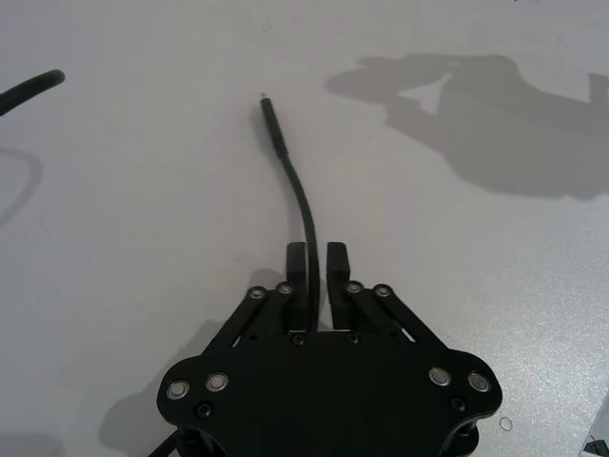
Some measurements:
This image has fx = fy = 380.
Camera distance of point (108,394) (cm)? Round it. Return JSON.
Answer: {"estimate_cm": 15}
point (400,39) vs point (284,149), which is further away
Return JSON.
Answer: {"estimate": "point (400,39)"}
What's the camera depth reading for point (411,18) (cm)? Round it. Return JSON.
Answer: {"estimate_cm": 27}
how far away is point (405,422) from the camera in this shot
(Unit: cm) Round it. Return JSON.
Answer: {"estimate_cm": 9}
